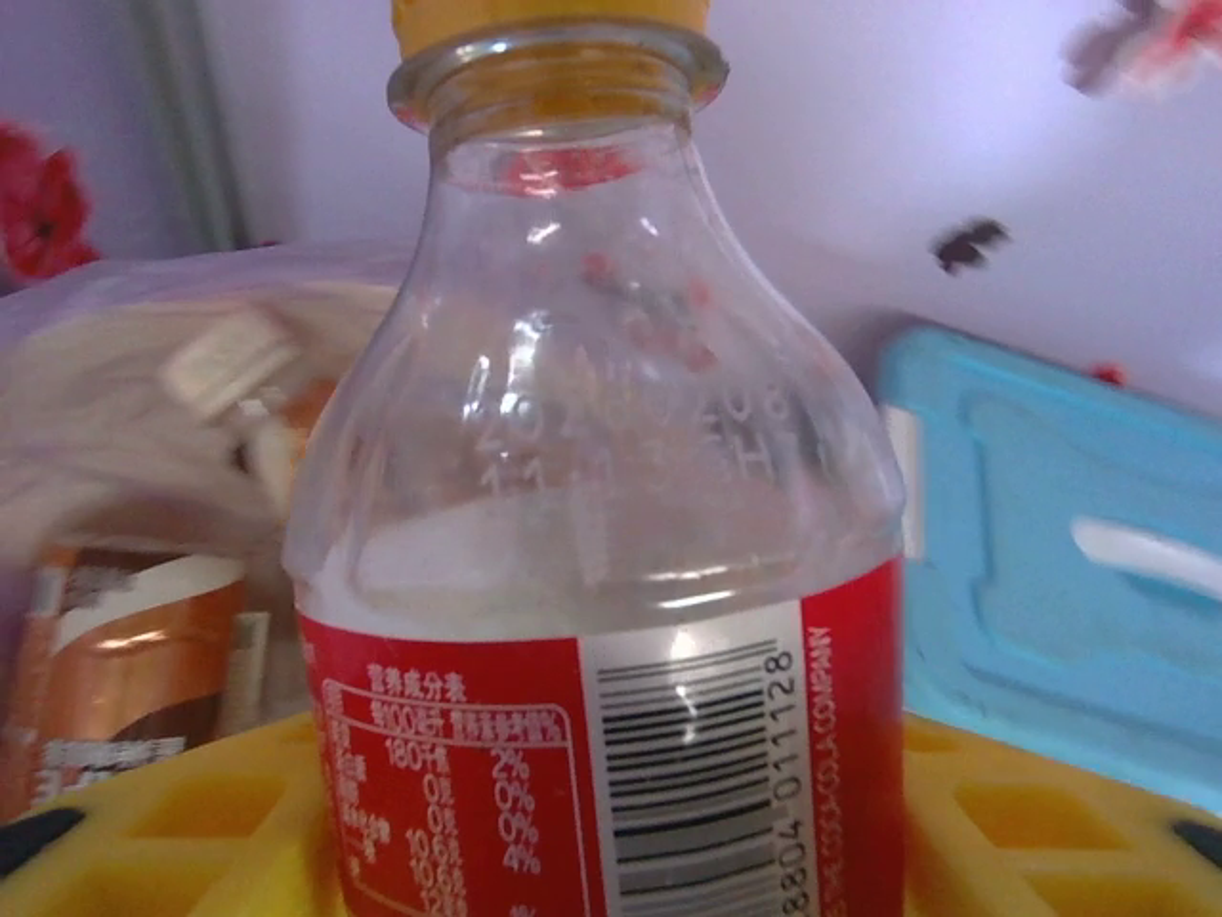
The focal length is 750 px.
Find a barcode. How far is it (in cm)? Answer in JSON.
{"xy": [684, 725], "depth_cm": 5.7}
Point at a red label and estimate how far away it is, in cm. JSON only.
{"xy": [673, 772], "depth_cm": 5.7}
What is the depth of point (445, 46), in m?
0.072
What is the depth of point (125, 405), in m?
0.210
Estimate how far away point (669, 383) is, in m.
0.066
